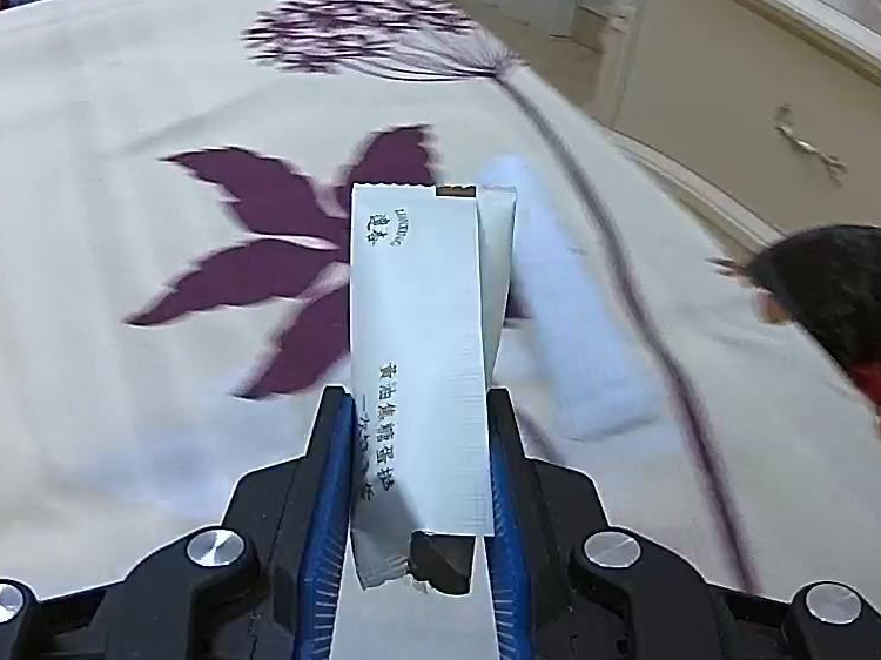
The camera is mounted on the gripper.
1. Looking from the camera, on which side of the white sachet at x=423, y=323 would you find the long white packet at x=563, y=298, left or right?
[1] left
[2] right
[2]
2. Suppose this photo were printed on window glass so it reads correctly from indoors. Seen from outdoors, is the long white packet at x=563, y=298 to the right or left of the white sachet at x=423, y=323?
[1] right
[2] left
[2]
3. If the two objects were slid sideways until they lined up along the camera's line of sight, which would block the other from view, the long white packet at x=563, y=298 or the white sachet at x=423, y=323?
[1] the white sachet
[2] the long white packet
[1]
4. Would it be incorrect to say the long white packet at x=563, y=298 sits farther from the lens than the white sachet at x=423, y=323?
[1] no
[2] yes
[1]
